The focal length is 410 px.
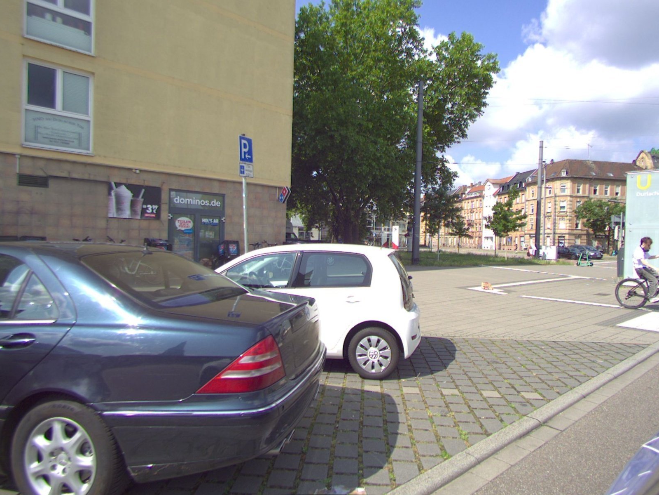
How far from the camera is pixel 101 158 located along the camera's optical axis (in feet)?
38.3

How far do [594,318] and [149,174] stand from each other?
40.5 ft

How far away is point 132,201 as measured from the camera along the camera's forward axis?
12.3 metres

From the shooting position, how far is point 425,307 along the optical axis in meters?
9.80

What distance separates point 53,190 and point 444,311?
10608 millimetres

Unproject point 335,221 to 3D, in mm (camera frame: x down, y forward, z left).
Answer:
(-3113, 50143, -663)

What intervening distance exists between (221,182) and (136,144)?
2956 mm

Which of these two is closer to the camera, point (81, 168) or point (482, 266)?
point (81, 168)

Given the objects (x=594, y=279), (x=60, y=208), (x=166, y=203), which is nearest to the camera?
(x=60, y=208)

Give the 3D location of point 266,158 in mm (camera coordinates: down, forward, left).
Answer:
(-3177, 15168, 2337)

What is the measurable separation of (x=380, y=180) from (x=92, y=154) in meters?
17.9

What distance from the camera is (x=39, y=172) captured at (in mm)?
10828

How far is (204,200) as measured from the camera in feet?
45.2

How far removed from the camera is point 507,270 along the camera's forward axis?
20.5 meters

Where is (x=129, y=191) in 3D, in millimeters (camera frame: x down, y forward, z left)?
(-1610, 12227, 6018)

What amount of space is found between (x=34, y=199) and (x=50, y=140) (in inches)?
62.7

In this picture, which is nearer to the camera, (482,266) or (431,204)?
(482,266)

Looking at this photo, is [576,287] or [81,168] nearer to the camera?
[81,168]

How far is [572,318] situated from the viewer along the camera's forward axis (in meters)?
8.49

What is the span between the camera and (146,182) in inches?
496

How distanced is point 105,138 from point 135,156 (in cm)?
92

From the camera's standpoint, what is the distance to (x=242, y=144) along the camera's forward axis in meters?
6.42

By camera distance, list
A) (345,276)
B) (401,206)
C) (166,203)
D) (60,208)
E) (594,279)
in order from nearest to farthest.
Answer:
1. (345,276)
2. (60,208)
3. (166,203)
4. (594,279)
5. (401,206)
